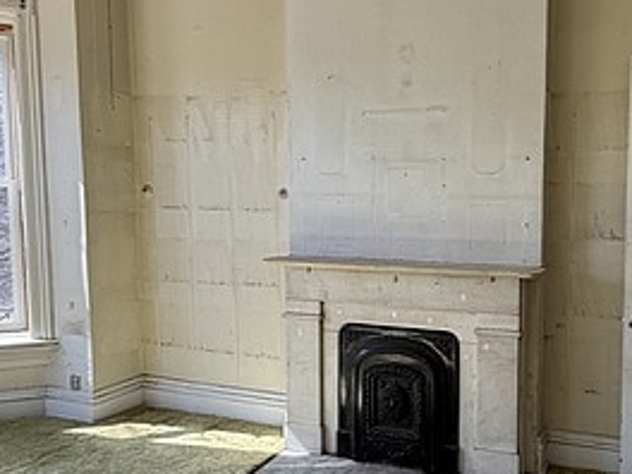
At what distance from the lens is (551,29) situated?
322 centimetres

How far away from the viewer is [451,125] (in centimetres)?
344

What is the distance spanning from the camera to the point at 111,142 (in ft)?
15.3

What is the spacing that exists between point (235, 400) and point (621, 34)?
3176 mm

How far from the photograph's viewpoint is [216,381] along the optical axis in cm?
461

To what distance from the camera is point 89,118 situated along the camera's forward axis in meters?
4.54

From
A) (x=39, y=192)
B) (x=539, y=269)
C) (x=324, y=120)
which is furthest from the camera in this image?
(x=39, y=192)

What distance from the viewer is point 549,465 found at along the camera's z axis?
3.33 metres

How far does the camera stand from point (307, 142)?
3.90 metres

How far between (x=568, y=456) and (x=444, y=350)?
2.82 ft

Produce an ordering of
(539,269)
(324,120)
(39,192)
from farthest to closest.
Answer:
(39,192)
(324,120)
(539,269)

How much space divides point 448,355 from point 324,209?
109 centimetres

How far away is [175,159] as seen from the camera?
4636mm

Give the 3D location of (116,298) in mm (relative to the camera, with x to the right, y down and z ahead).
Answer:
(-1187, 388, 4725)

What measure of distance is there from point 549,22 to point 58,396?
3.71 metres

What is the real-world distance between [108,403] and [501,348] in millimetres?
2628

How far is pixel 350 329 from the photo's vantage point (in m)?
3.72

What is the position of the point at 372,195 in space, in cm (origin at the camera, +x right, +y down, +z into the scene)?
(33, -23, 373)

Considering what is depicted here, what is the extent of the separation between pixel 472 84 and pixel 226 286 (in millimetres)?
2077

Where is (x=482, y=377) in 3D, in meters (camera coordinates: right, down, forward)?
(0.83, 0.70, 3.26)

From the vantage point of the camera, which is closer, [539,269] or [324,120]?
[539,269]

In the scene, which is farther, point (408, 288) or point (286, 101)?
point (286, 101)

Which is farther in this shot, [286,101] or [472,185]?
[286,101]
